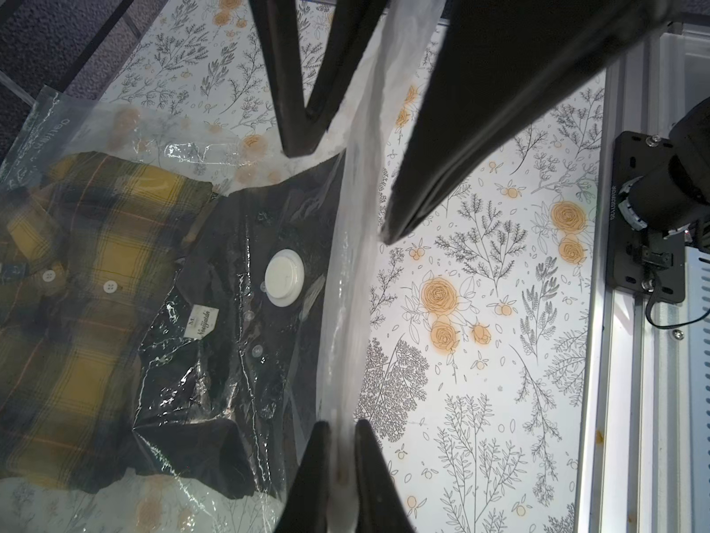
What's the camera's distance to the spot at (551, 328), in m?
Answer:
0.325 m
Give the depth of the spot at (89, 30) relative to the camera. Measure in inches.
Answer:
16.7 in
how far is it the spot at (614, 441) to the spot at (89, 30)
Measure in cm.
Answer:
81.8 cm
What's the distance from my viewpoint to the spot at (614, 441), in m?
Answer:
0.295 m
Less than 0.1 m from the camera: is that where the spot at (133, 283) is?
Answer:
No
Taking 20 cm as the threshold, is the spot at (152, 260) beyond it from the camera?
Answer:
Yes
